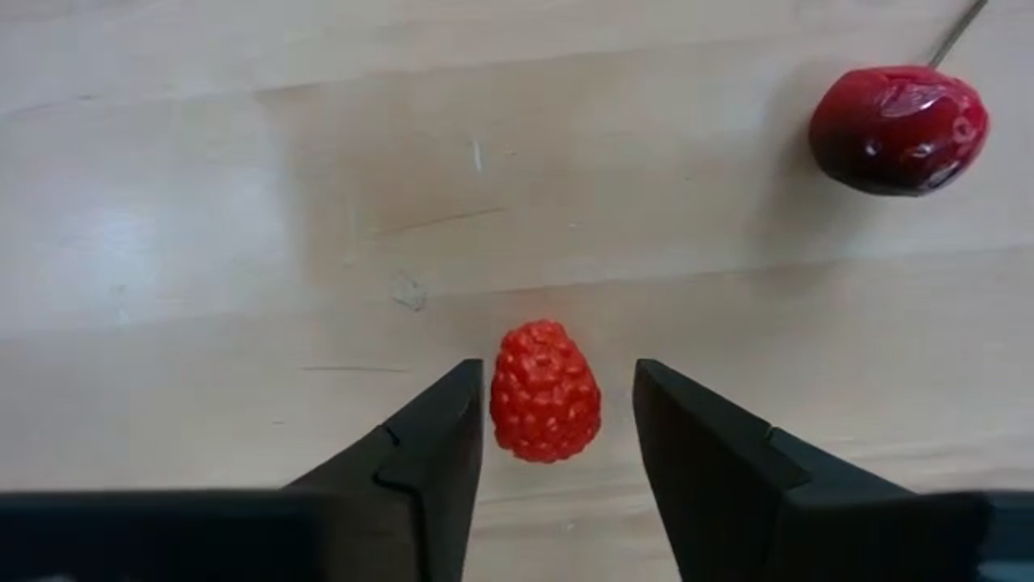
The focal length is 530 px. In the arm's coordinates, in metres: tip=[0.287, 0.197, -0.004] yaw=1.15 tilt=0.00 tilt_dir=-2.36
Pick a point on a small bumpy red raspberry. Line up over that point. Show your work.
Small bumpy red raspberry: pixel (543, 406)
Spot straight below the gripper: (568, 387)
Error right in the image: about -0.005 m
Error up in the image: about 0.002 m
Image right, in the arm's axes = (cos(yaw), sin(yaw)) = (cos(1.15), sin(1.15)) = (0.408, 0.913)
Image up, in the arm's axes = (-sin(yaw), cos(yaw)) = (-0.913, 0.408)
Move = error right * image right + error up * image up = -0.005 * (0.408, 0.913) + 0.002 * (-0.913, 0.408) = (-0.004, -0.004) m
Target = tip + move = (0.287, 0.197) + (-0.004, -0.004) = (0.283, 0.193) m
Distance to move = sqrt((-0.004)^2 + (-0.004)^2) = 0.006 m
Already lined up (within 0.02 m)? 0.006 < 0.02, so yes
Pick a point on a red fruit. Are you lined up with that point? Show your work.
Red fruit: pixel (899, 122)
Spot straight below the gripper: (568, 387)
Error right in the image: about 0.051 m
Error up in the image: about 0.052 m
Image right, in the arm's axes = (cos(yaw), sin(yaw)) = (cos(1.15), sin(1.15)) = (0.408, 0.913)
Image up, in the arm's axes = (-sin(yaw), cos(yaw)) = (-0.913, 0.408)
Move = error right * image right + error up * image up = 0.051 * (0.408, 0.913) + 0.052 * (-0.913, 0.408) = (-0.027, 0.068) m
Target = tip + move = (0.287, 0.197) + (-0.027, 0.068) = (0.260, 0.265) m
Distance to move = sqrt((-0.027)^2 + 0.068^2) = 0.073 m
Lined up (within 0.02 m)? 0.073 >= 0.02, so no
